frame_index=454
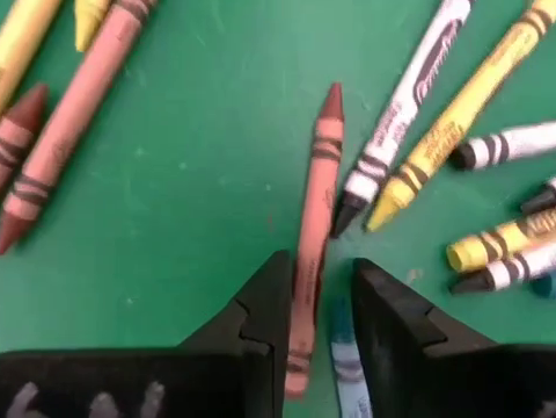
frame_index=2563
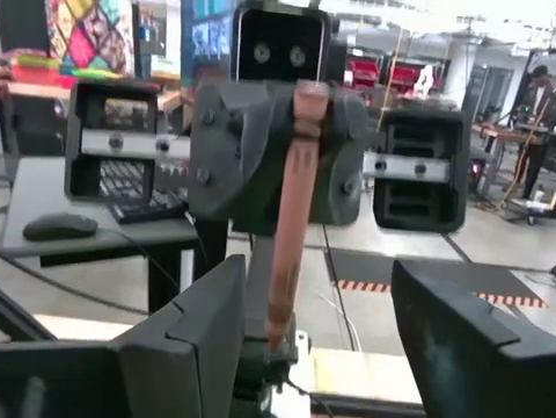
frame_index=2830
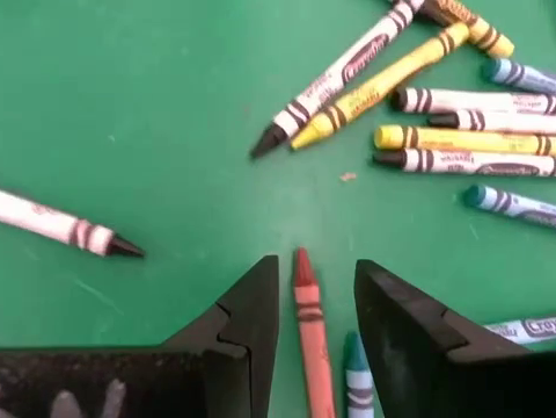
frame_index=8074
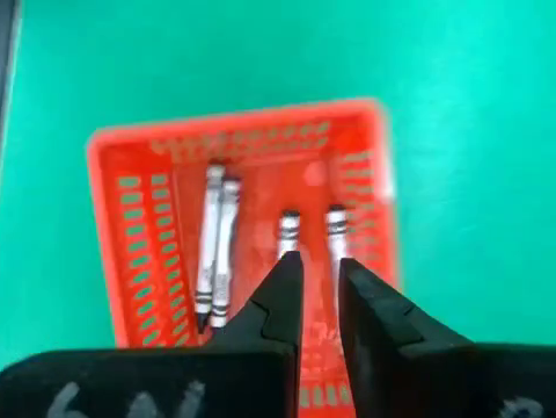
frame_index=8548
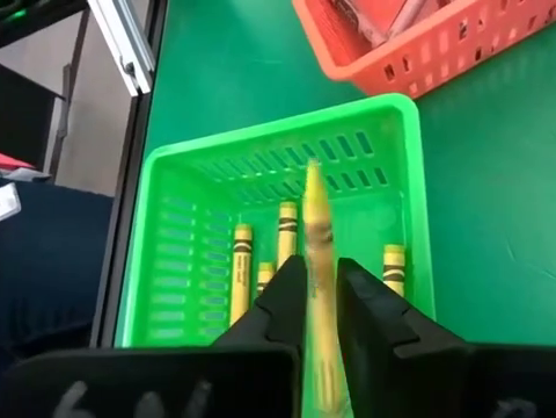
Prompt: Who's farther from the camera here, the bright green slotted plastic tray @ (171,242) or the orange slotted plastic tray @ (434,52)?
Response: The bright green slotted plastic tray

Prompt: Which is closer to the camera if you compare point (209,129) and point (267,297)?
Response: Point (267,297)

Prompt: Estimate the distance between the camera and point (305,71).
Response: 207 mm

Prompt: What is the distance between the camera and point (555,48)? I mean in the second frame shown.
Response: 4176 mm

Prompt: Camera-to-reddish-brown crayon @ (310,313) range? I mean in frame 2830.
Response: 124 mm

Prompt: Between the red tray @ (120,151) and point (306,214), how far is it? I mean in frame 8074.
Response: 95 mm

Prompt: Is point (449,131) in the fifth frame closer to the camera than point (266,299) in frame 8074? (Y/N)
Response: N

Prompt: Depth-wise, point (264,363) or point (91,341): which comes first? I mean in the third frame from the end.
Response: Point (264,363)

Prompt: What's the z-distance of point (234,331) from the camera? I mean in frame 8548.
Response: 65 mm

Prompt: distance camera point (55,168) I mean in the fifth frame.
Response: 1646 mm

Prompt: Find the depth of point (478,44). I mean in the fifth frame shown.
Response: 145 mm

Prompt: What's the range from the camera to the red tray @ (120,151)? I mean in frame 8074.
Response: 154 mm

